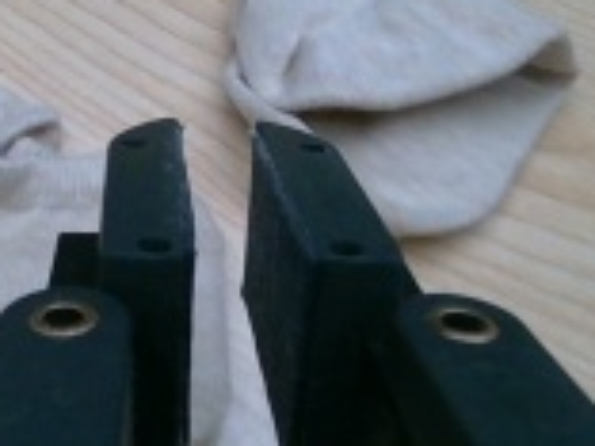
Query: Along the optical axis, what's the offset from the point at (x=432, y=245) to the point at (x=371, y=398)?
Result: -11.7 cm.
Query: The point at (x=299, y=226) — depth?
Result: 7.9 cm.
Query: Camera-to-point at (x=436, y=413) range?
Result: 6.4 cm.
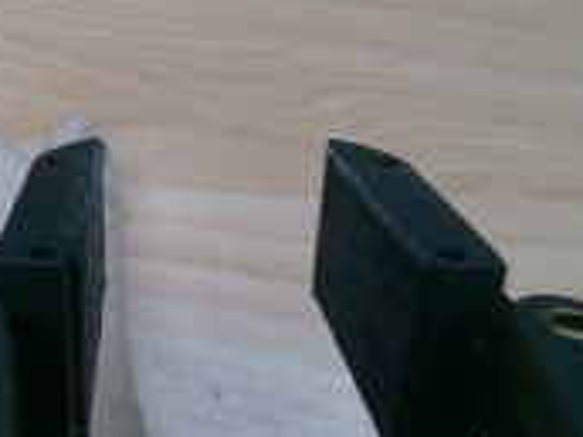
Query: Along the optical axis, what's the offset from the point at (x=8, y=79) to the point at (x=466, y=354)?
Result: -11.4 cm.
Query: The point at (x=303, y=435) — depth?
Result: 14.4 cm.
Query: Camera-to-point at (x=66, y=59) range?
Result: 20.0 cm.
